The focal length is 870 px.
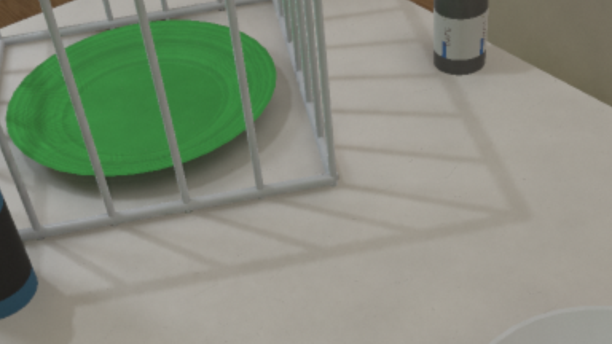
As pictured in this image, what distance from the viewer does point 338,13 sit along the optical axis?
0.825 metres

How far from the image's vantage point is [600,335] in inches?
19.22

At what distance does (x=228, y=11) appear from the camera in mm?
532

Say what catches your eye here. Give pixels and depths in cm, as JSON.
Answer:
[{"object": "bottle", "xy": [461, 18], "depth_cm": 69.4}, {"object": "plate", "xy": [133, 99], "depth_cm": 73.7}]

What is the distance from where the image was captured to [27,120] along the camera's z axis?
0.706 meters

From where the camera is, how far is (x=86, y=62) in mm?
774

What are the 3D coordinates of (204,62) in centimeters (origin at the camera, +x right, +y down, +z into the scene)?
(-8.9, -9.6, 76.6)

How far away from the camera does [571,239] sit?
57.0 centimetres

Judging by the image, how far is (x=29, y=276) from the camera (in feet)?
1.858

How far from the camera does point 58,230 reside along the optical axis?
2.004ft
